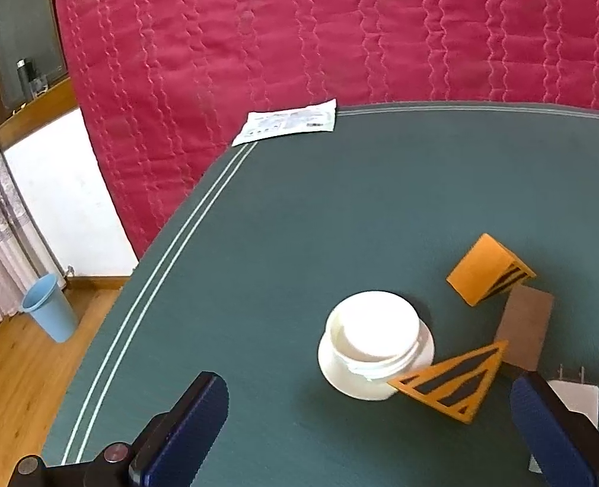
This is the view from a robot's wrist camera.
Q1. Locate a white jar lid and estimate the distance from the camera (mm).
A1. (376,349), 176 mm

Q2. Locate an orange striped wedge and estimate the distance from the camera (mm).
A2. (456,382), 139 mm

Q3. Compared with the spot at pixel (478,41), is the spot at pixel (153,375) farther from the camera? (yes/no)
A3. no

